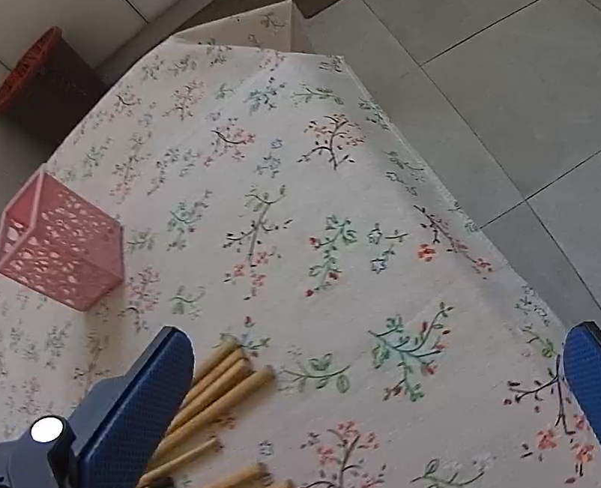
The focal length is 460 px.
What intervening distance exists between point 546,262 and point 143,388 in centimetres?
47.4

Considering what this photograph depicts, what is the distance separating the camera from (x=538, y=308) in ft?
0.779

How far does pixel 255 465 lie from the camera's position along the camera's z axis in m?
0.249

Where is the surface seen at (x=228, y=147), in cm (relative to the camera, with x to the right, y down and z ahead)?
(-6.2, -8.0, 38.2)

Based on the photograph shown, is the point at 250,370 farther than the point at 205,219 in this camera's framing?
No

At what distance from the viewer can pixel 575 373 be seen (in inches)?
3.79

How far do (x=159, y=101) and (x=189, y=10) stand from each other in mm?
836

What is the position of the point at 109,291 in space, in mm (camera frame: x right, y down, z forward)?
(-174, 44, 393)

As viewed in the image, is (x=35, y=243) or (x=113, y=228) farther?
(x=113, y=228)

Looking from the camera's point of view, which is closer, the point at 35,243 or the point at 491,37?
the point at 35,243

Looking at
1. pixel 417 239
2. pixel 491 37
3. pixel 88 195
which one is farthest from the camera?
pixel 491 37

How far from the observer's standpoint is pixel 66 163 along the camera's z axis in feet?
1.765

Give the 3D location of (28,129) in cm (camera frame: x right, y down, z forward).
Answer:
(-68.8, -26.0, 98.2)

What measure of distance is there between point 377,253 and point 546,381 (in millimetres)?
120

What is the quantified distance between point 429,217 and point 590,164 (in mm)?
339

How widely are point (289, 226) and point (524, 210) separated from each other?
0.324 meters

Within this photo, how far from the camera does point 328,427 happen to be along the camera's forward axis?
23.9 cm

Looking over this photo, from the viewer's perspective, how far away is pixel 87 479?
0.231ft

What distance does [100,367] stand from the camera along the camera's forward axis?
1.186ft

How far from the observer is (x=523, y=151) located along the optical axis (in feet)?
1.709

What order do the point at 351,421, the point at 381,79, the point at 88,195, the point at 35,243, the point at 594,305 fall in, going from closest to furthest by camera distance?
the point at 351,421 < the point at 35,243 < the point at 594,305 < the point at 88,195 < the point at 381,79

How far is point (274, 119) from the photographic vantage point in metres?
0.366

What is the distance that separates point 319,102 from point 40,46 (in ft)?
3.451
